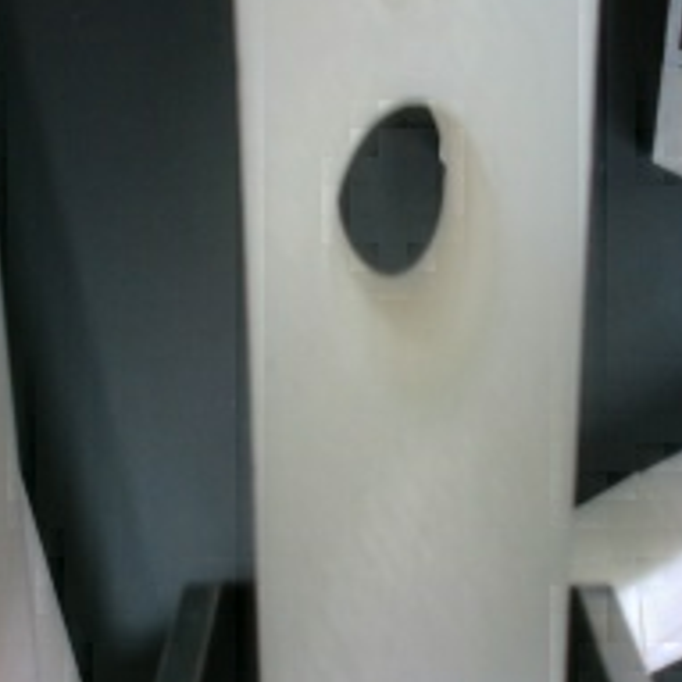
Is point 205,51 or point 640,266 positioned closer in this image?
point 205,51

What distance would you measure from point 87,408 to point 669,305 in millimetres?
191

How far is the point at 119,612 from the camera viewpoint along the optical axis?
197mm

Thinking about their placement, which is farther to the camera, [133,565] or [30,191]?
[133,565]

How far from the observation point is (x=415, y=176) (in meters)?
0.175

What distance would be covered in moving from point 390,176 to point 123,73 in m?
0.080

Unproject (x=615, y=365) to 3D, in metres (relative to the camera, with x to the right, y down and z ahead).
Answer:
(0.093, 0.005, 0.190)

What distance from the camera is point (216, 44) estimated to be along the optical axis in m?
0.163

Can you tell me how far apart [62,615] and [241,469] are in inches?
2.65

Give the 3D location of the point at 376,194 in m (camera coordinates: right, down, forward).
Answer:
(0.011, -0.026, 0.176)

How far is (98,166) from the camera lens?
0.169 m

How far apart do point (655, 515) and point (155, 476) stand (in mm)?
166

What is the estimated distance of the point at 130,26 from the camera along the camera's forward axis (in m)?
0.162

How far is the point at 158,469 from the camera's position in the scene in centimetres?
18.8

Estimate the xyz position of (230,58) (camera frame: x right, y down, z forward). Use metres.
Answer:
(-0.032, -0.046, 0.164)

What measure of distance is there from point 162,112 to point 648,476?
174 mm

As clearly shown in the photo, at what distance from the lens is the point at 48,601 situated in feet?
0.639

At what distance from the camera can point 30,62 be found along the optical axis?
162 millimetres

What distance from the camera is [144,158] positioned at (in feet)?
0.555

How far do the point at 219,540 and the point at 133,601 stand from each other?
0.103 feet
